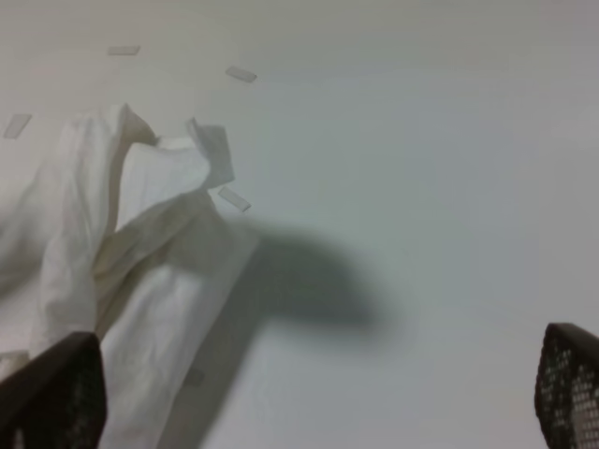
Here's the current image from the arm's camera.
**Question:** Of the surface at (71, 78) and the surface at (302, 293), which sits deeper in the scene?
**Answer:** surface at (71, 78)

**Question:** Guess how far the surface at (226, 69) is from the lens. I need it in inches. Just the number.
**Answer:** 21.2

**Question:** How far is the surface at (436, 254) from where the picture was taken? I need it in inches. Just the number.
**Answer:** 15.8

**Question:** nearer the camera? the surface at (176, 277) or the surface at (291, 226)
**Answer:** surface at (176, 277)

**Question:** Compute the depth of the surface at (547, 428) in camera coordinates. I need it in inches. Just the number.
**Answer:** 4.6

